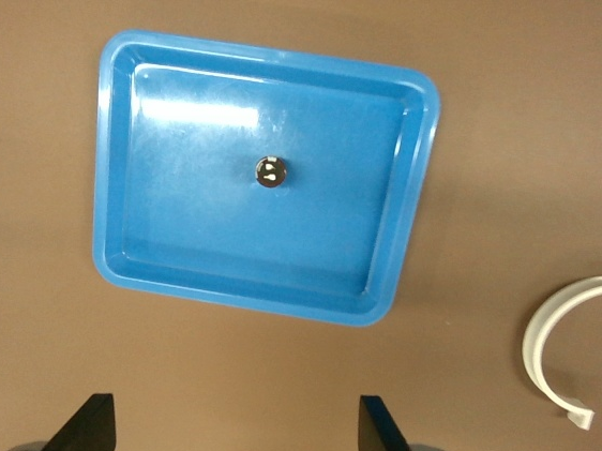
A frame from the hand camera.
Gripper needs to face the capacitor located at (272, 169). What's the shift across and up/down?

That's 2.0 cm right and 13.0 cm up.

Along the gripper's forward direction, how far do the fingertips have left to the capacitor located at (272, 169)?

About 25.0 cm along the axis.

